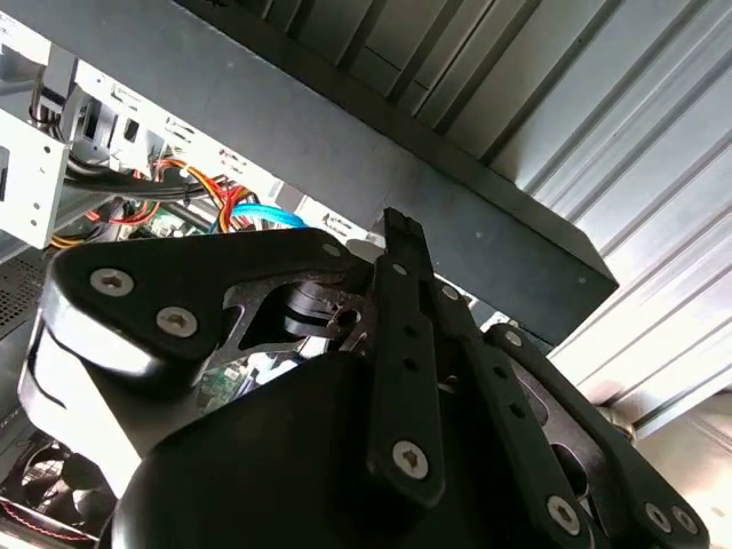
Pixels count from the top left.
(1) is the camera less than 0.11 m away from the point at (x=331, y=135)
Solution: no
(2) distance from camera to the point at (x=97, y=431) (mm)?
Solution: 70 mm
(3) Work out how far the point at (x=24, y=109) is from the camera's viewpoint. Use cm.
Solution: 18.7 cm
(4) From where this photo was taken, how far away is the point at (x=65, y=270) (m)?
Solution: 0.071 m
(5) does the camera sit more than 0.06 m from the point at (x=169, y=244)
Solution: yes
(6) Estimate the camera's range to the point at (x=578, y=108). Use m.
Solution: 0.298 m
